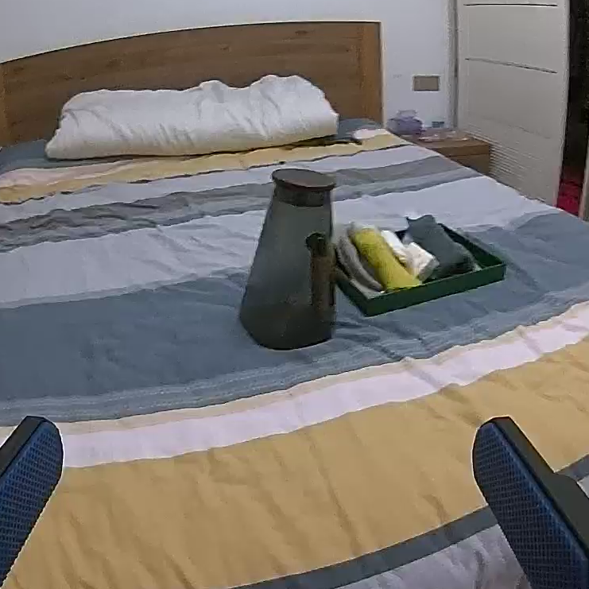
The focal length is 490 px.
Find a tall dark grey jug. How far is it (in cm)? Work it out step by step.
Location: (288, 300)
Opposite edges: (286, 168), (286, 348)
Size in pixels = 348 - 168 = 180 px
Physical size ≈ 23.6 cm
Distance from the camera = focal length × physical size / size in pixels = 490 × 23.6 / 180 = 64.2 cm
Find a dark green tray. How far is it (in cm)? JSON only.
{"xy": [491, 268], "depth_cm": 77.1}
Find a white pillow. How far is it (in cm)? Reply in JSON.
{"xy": [280, 110], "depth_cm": 139.3}
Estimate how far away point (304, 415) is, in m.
0.554
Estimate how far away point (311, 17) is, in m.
1.726
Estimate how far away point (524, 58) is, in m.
1.539
